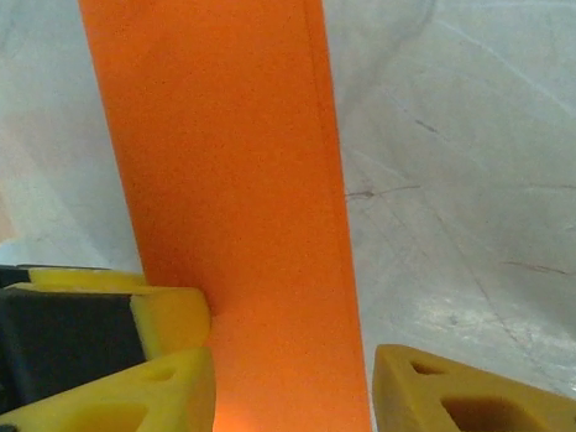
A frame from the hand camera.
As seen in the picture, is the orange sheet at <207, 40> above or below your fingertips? above
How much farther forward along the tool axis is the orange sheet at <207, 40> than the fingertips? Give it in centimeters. about 8.3 cm
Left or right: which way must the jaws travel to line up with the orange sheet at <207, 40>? left
